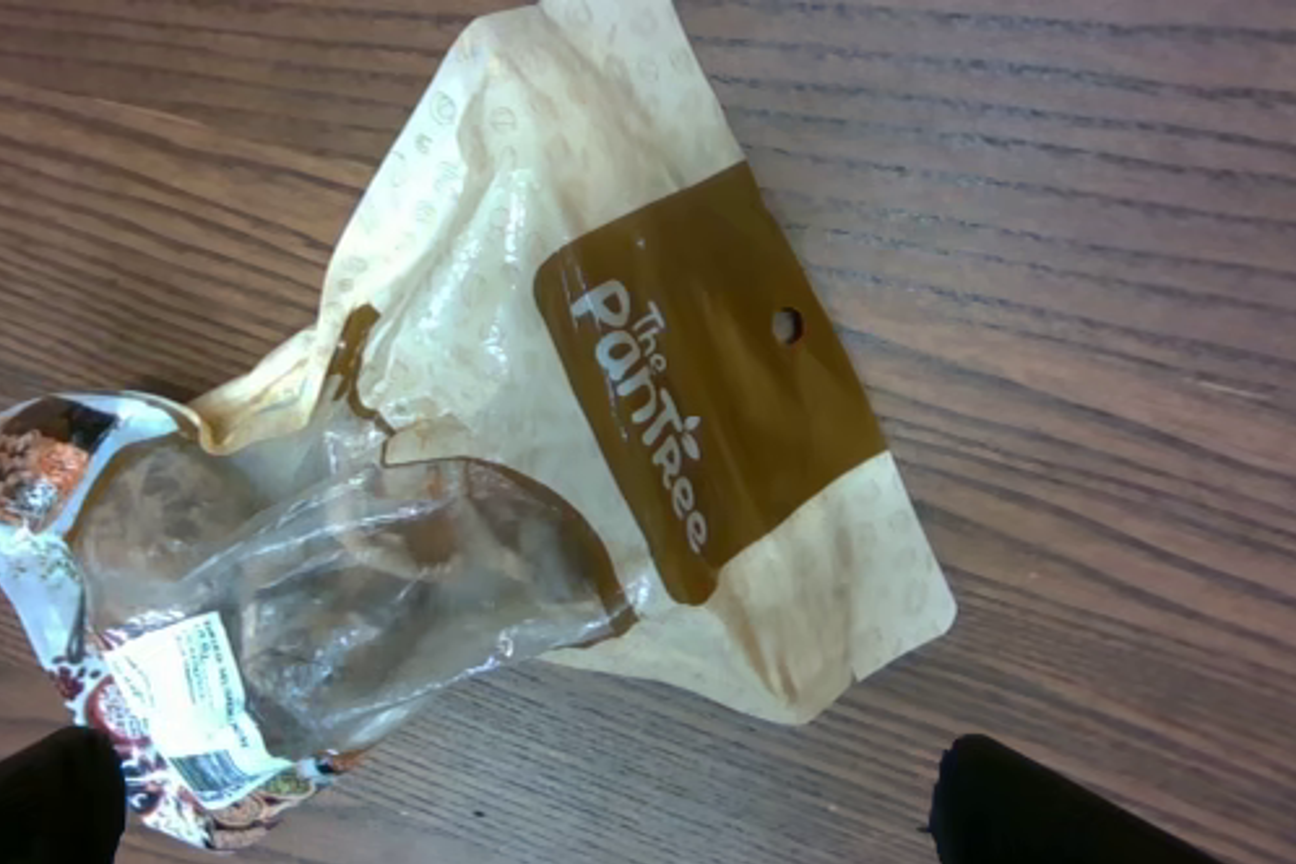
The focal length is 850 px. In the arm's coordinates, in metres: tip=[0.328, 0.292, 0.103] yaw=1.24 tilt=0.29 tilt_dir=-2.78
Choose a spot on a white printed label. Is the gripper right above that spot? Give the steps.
White printed label: at (191, 698)
Where the gripper would land: (601, 580)
Error right in the picture ≈ -0.096 m
Error up in the picture ≈ -0.039 m
Picture right, in the arm's axes = (cos(yaw), sin(yaw)) = (cos(1.24), sin(1.24)) = (0.325, 0.946)
Picture up, in the arm's axes = (-sin(yaw), cos(yaw)) = (-0.946, 0.325)
Move = error right * picture right + error up * picture up = -0.096 * (0.325, 0.946) + (-0.039) * (-0.946, 0.325) = (0.006, -0.103) m
New position = tip + move = (0.328, 0.292) + (0.006, -0.103) = (0.334, 0.189) m
Distance to move = sqrt(0.006^2 + (-0.103)^2) = 0.103 m
Lined up (within 0.02 m)? 0.103 >= 0.02, so no
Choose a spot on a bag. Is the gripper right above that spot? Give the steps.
Bag: at (490, 469)
Where the gripper would land: (601, 580)
Error right in the picture ≈ -0.024 m
Error up in the picture ≈ 0.017 m
Picture right, in the arm's axes = (cos(yaw), sin(yaw)) = (cos(1.24), sin(1.24)) = (0.325, 0.946)
Picture up, in the arm's axes = (-sin(yaw), cos(yaw)) = (-0.946, 0.325)
Move = error right * picture right + error up * picture up = -0.024 * (0.325, 0.946) + 0.017 * (-0.946, 0.325) = (-0.024, -0.017) m
New position = tip + move = (0.328, 0.292) + (-0.024, -0.017) = (0.304, 0.275) m
Distance to move = sqrt((-0.024)^2 + (-0.017)^2) = 0.029 m
Lined up (within 0.02 m)? 0.029 >= 0.02, so no
